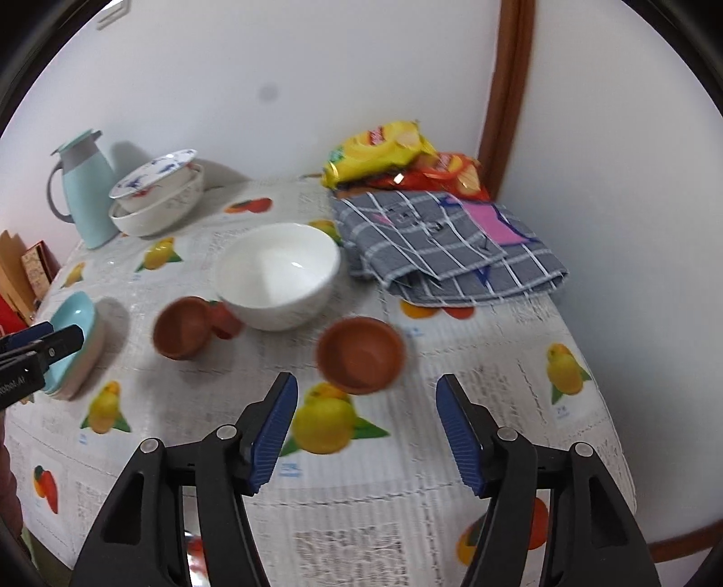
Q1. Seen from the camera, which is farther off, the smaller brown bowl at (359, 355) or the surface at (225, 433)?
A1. The smaller brown bowl at (359, 355).

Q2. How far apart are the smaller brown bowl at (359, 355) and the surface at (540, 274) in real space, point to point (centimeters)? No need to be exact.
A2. ~23 cm.

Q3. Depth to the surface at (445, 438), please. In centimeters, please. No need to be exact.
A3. ~20 cm.

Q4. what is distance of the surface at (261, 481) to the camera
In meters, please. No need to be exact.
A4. ~0.06 m.

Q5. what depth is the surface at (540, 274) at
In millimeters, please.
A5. ~278 mm.

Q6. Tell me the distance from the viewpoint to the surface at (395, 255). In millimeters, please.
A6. ~251 mm.

